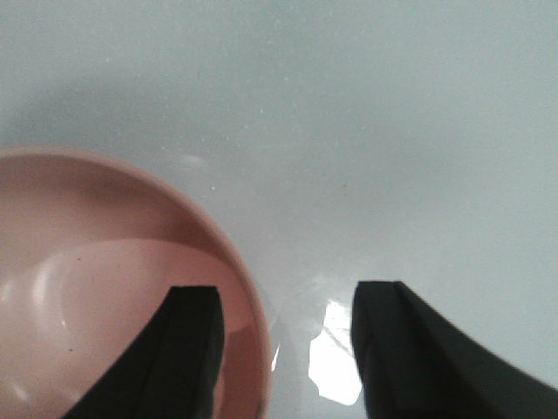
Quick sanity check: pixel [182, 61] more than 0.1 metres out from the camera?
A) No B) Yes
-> B)
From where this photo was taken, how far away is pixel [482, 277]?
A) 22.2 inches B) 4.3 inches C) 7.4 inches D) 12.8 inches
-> C)
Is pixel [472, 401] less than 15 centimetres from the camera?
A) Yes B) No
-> A)
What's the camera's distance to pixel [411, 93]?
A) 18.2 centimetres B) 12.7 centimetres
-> A)
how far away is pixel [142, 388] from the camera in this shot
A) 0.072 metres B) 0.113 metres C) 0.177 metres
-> A)
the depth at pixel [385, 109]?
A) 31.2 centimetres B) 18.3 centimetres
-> B)
